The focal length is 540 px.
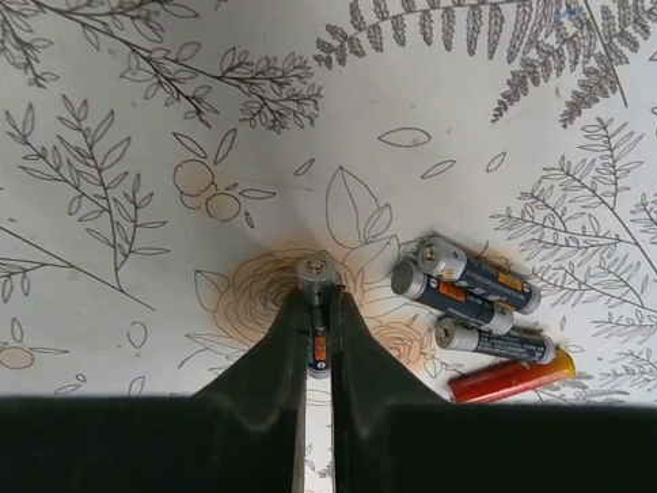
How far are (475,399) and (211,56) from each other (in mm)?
144

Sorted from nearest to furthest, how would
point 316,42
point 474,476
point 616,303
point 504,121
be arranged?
point 474,476, point 316,42, point 504,121, point 616,303

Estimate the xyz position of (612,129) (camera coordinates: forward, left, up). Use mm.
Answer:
(133, -72, 29)

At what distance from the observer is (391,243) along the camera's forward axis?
0.474 feet

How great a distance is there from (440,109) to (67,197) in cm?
8.6

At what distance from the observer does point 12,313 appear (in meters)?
0.14

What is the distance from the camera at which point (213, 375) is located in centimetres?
16.6

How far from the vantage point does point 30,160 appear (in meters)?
0.11

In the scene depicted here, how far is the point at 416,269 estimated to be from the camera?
14.5cm

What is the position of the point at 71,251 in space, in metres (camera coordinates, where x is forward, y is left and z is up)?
(0.127, 0.062, -0.001)

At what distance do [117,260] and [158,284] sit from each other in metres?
0.01

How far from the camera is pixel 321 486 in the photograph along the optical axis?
22.5 cm

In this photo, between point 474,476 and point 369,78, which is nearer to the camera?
point 474,476

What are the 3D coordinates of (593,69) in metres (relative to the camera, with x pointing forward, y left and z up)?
(0.121, -0.061, 0.041)

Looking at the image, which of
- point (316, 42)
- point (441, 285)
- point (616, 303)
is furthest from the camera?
point (616, 303)

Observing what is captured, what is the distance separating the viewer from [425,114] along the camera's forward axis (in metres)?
0.12

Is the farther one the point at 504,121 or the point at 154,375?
the point at 154,375

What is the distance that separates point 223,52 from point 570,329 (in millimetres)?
149

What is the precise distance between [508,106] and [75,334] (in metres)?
0.13

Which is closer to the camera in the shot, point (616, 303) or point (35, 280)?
point (35, 280)

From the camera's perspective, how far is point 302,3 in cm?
10.0

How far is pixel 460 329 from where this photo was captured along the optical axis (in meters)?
0.16

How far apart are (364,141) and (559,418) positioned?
0.313 ft
